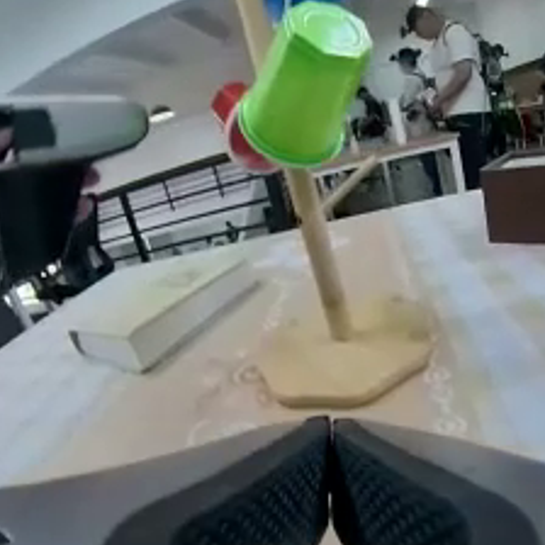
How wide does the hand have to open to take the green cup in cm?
Measured across, the green cup comes to 5.1 centimetres.
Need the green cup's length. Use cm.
Measured along its longest side, the green cup is about 9.6 centimetres.
